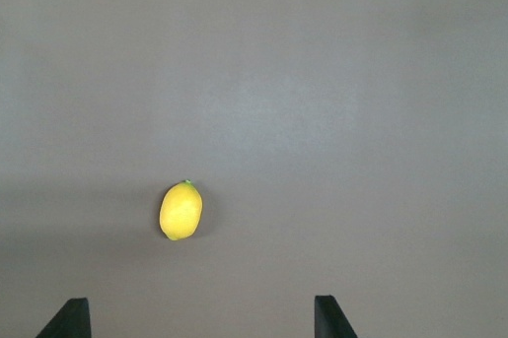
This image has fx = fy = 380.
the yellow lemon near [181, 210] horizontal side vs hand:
left
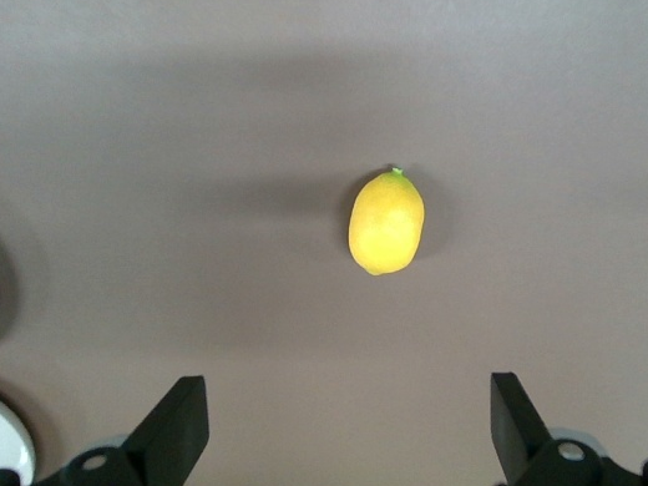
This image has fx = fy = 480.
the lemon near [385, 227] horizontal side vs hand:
right
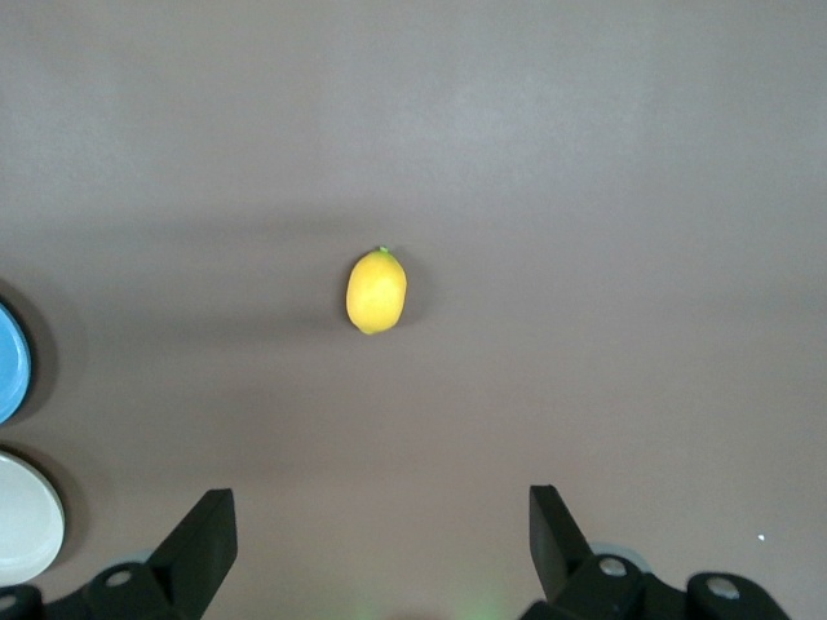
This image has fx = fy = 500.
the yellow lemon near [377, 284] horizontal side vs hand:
left
